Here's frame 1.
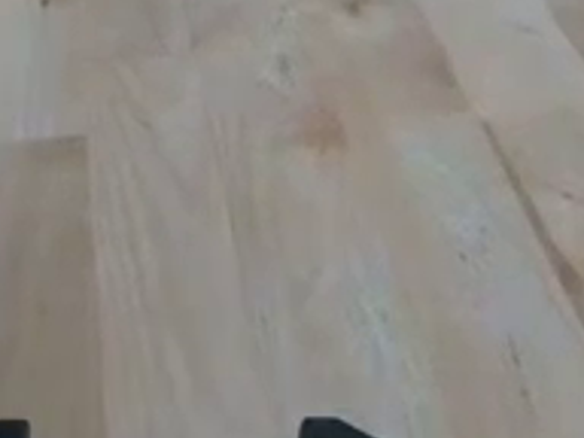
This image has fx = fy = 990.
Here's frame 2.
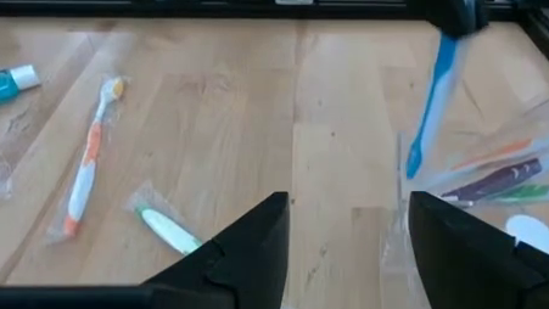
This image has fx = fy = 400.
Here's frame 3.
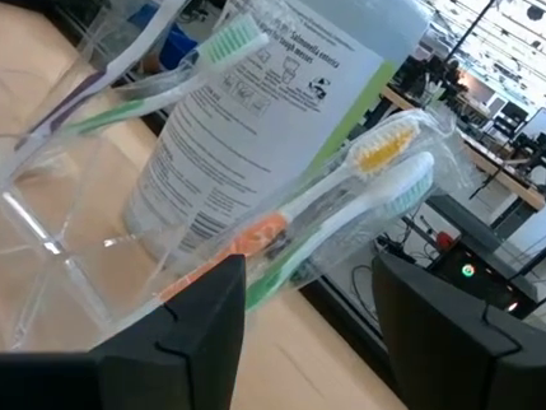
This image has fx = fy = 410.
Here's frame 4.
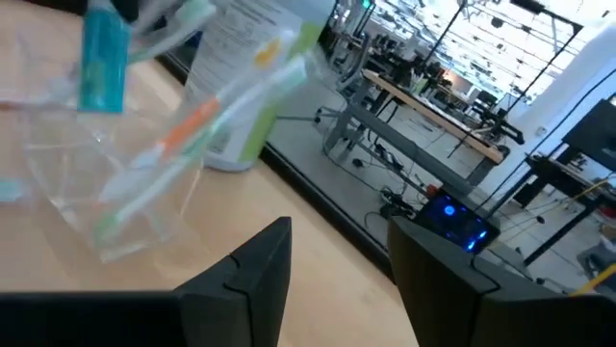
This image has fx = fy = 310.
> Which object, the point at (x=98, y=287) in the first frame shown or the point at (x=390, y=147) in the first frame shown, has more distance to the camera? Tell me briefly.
The point at (x=390, y=147) in the first frame shown, by depth.
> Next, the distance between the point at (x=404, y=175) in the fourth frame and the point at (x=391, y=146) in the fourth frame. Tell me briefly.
approx 32.0cm
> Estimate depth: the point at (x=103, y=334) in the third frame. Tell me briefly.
About 21.7cm.
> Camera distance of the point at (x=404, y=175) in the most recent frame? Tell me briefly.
Estimated at 263.9cm.
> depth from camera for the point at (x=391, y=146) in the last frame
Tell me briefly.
281.0cm, roughly.
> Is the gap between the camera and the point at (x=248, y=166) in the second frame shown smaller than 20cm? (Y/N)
N
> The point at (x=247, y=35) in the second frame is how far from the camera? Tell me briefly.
It's about 49.9cm away.
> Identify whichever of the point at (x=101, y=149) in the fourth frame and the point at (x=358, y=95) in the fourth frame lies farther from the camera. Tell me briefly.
The point at (x=358, y=95) in the fourth frame lies farther out.
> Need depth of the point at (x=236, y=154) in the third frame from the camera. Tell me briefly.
About 23.2cm.
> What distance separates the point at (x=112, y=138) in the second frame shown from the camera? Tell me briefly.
Roughly 37.5cm.
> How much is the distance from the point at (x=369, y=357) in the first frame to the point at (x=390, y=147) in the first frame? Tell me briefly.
Estimated: 9.1cm.
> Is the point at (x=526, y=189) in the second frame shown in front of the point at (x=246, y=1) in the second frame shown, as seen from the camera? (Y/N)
Y
